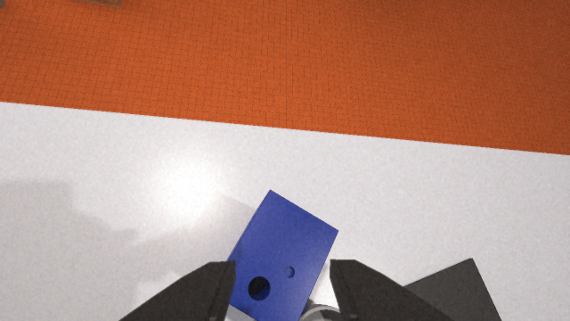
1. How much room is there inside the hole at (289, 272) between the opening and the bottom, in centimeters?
0.3 cm
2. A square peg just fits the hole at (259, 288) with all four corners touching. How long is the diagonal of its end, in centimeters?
1.2 cm
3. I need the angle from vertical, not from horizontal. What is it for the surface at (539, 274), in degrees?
90°
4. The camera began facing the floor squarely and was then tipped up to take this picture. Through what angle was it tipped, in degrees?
23°
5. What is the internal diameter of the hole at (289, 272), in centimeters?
0.6 cm
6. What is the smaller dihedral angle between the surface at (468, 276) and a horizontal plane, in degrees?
0°
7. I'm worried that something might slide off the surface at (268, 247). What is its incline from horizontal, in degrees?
0°
